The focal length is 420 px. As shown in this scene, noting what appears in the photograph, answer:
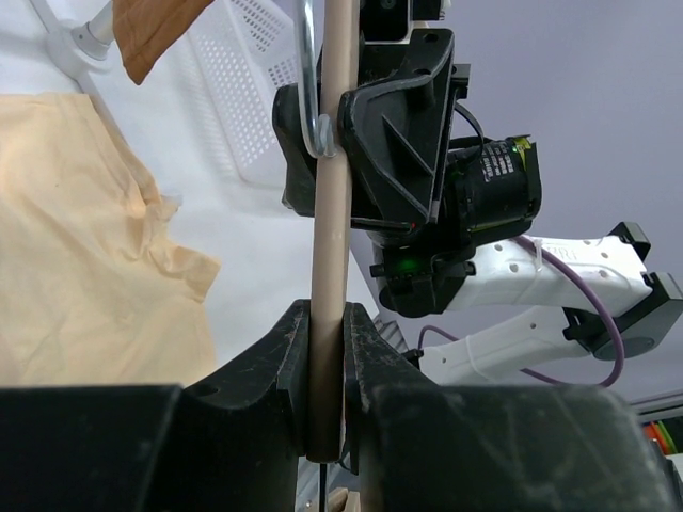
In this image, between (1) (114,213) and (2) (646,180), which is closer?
(1) (114,213)

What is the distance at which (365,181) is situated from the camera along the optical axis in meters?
0.158

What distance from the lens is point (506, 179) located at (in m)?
0.265

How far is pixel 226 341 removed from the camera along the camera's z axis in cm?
47.5

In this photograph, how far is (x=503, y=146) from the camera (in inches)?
10.68

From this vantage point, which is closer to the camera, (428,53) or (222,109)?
(428,53)

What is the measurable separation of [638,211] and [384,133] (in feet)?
2.353

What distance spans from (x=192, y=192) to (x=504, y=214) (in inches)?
15.32

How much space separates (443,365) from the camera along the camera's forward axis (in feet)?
1.761

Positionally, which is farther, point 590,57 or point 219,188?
point 590,57

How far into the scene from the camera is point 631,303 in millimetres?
380

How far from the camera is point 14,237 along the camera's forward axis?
320 millimetres

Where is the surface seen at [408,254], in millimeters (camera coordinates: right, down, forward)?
(47, -6, 312)

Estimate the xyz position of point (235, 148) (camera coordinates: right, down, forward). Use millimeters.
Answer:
(-162, -168, 618)

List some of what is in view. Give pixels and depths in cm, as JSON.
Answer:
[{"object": "bar", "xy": [331, 213], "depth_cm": 13.2}]

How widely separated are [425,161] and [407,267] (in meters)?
0.126

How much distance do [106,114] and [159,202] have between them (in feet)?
0.341

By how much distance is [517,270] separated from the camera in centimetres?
35.5
